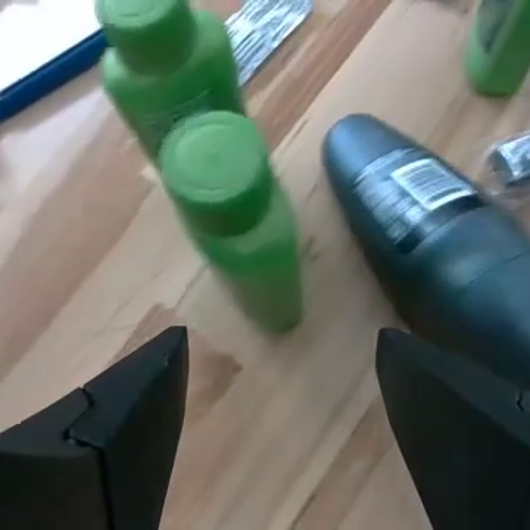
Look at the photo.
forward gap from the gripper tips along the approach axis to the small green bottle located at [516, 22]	8.2 centimeters
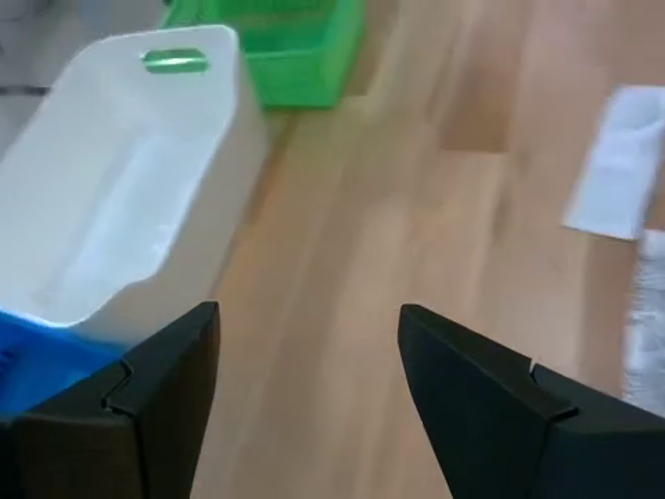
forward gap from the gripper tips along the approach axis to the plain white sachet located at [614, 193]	12.0 centimeters
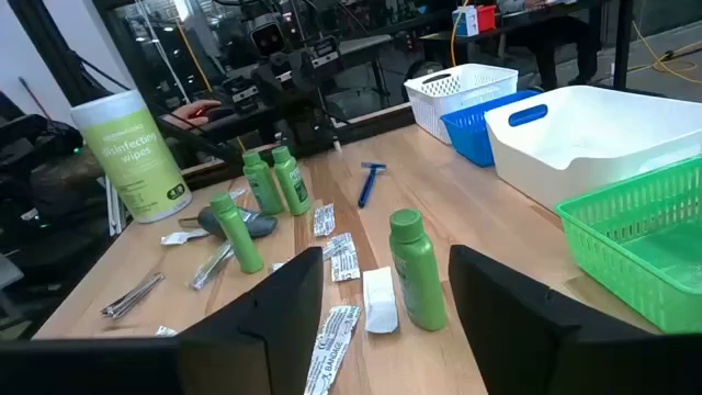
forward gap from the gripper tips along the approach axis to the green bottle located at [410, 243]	12.8 centimeters
